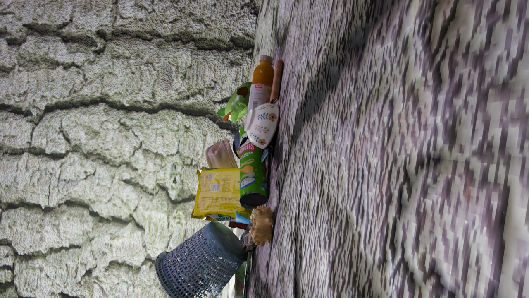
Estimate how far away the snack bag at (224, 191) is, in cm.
106.9
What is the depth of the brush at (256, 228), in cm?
86.0
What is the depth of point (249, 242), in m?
1.02
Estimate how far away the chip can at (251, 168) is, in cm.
97.0
